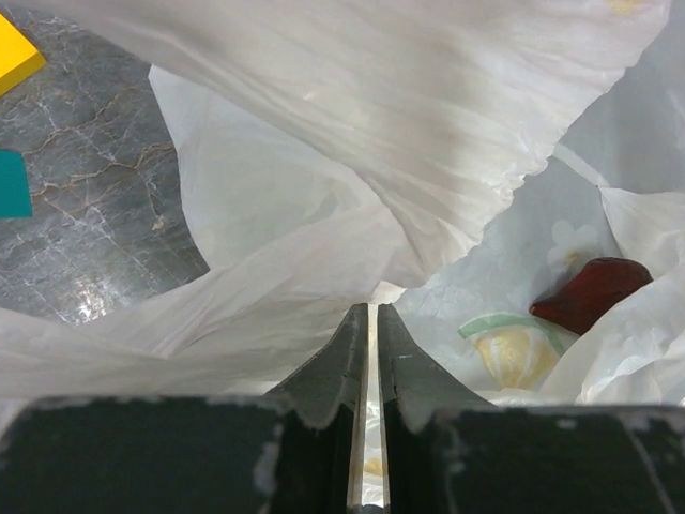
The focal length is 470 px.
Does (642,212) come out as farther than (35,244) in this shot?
Yes

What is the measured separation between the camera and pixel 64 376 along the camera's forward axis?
18.9cm

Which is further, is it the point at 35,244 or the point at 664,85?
the point at 664,85

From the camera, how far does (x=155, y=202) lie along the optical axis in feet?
0.674

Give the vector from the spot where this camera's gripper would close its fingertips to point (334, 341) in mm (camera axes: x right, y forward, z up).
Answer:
(-12, -37, -1)

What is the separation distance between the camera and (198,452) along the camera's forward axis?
1.30 inches

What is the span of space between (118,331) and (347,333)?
123mm

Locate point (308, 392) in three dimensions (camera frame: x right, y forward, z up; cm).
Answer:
(-0.6, 8.2, -2.4)

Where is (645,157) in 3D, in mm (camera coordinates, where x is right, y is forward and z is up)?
(197, 284, 64)

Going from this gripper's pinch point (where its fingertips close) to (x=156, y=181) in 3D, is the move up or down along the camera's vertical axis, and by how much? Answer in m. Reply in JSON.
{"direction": "up", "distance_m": 0.051}

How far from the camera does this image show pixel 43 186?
0.193 metres

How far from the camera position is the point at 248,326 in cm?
19.2

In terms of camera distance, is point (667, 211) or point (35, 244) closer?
point (35, 244)

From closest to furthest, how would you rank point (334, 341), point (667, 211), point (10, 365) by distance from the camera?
point (334, 341) < point (10, 365) < point (667, 211)

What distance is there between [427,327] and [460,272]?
0.114 ft

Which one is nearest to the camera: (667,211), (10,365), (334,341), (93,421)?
(93,421)

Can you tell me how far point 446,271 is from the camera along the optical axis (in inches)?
9.68

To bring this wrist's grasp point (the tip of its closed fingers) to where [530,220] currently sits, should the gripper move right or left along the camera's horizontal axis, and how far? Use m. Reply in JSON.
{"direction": "right", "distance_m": 0.101}

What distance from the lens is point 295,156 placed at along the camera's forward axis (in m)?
0.199

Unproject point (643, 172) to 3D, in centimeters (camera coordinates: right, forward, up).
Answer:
(19.4, 28.3, 5.4)

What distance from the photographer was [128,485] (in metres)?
0.032

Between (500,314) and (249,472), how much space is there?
24.2 centimetres

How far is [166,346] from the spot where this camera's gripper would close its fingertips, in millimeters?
95

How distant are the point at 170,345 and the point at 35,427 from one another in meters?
0.167

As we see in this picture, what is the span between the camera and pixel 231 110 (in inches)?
7.92

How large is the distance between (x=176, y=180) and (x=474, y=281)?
15.8 centimetres

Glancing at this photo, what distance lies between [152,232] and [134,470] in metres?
0.186
